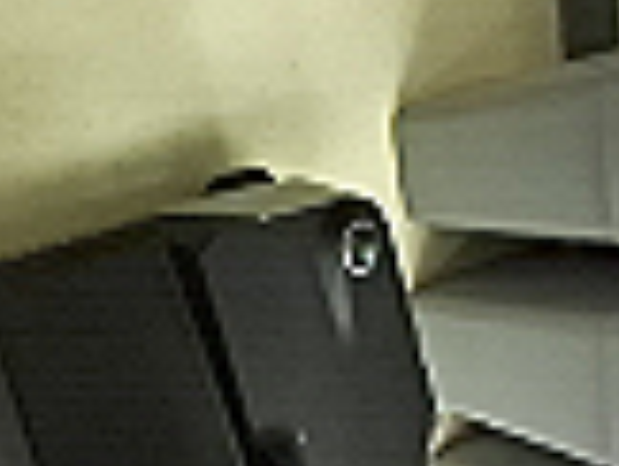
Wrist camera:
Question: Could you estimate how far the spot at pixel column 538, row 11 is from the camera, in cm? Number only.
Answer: 138.6

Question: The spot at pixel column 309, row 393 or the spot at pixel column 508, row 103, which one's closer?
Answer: spot at pixel column 309, row 393

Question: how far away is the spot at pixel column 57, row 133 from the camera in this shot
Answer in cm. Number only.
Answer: 80.3

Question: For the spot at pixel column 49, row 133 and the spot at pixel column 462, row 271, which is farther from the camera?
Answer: spot at pixel column 462, row 271

